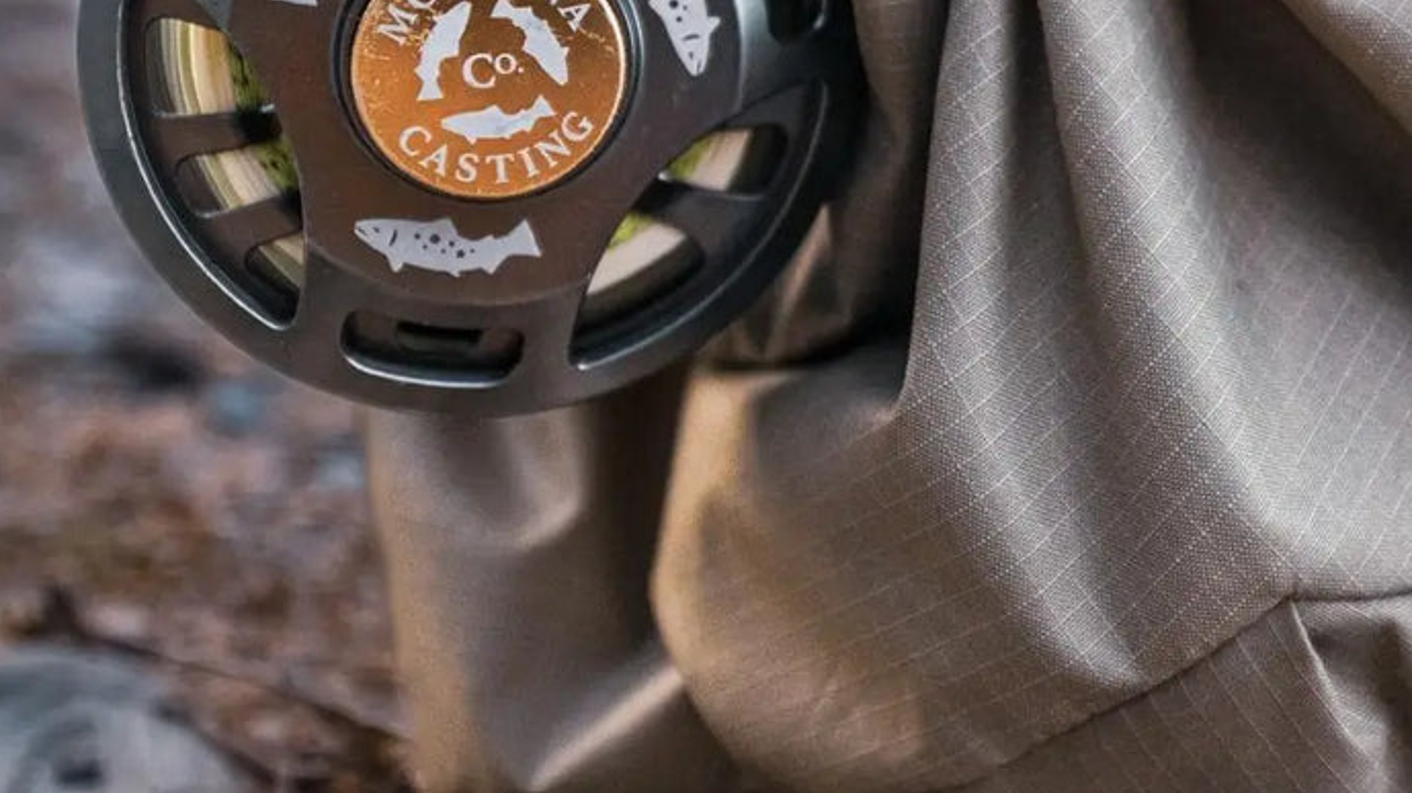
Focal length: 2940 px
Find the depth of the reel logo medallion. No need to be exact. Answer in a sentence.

The reel logo medallion sits about 15 inches away.

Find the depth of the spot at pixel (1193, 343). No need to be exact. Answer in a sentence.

The spot at pixel (1193, 343) sits about 15 inches away.

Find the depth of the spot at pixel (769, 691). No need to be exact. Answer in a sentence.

The spot at pixel (769, 691) sits about 16 inches away.

